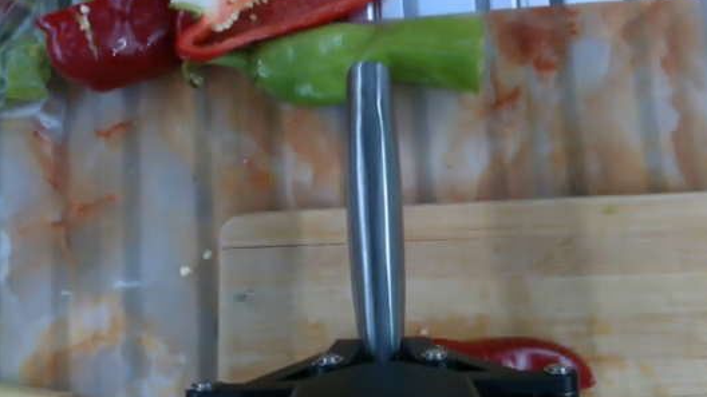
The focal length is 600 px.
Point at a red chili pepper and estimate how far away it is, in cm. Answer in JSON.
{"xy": [110, 38], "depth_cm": 30.6}
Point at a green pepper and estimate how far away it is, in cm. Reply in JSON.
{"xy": [429, 50], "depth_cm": 30.5}
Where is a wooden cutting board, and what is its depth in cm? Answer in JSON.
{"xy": [655, 280], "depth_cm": 29.5}
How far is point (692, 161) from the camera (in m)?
0.317
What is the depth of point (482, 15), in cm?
33.6
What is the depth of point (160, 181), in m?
0.336
